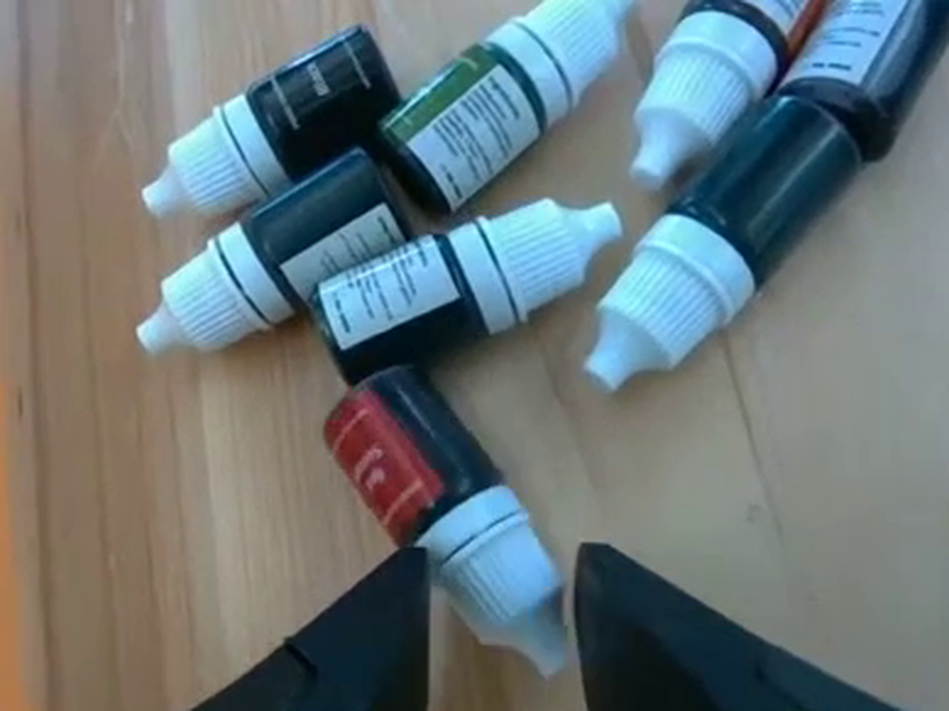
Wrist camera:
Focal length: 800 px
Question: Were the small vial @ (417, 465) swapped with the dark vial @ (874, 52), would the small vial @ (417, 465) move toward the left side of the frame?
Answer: no

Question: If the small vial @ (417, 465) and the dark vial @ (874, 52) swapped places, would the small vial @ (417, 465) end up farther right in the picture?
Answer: yes

